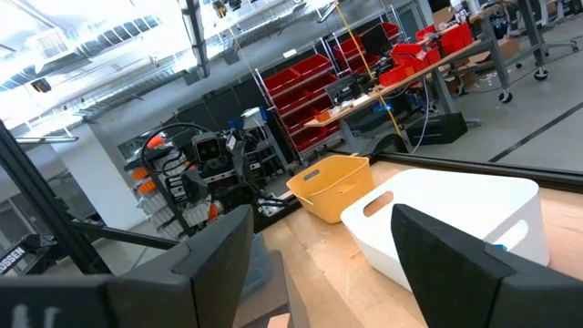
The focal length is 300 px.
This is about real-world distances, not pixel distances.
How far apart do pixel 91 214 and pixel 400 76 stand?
4903 millimetres

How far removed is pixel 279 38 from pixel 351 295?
478.2 cm

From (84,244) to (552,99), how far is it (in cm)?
331.8

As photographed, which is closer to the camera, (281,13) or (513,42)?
(513,42)

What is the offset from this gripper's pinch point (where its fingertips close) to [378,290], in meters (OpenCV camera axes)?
(0.092, 0.131, 0.244)

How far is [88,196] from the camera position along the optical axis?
4.636 metres

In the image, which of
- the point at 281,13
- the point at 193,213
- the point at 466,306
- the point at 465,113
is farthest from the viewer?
the point at 281,13

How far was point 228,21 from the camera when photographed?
408.8 cm

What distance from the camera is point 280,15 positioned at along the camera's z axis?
4.400 meters

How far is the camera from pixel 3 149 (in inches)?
22.91

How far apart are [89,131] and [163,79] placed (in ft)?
4.911

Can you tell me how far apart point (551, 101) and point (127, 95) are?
500.5 cm

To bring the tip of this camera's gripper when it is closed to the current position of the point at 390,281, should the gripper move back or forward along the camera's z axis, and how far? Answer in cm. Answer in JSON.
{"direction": "forward", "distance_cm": 24.9}

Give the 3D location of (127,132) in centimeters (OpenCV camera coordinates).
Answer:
(-259.0, -51.8, 455.9)

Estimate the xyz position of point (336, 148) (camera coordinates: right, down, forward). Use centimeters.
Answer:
(61.8, -25.3, 421.4)

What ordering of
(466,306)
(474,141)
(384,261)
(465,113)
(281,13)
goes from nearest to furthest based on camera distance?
1. (466,306)
2. (384,261)
3. (474,141)
4. (465,113)
5. (281,13)

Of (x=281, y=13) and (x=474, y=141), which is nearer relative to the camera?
(x=474, y=141)

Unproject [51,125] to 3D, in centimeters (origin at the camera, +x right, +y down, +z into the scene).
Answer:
(-343.6, -57.6, 413.9)

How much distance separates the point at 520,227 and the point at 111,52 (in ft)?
14.979

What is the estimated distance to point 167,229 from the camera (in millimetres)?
2761

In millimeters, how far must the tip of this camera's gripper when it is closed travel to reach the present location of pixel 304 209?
606

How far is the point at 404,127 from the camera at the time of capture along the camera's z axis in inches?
136.37

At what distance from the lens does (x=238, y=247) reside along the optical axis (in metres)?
0.086

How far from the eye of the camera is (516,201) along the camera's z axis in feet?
0.938

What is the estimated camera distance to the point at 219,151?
1.886 ft

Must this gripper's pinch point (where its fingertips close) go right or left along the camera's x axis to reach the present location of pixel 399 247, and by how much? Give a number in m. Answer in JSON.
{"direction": "right", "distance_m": 0.025}
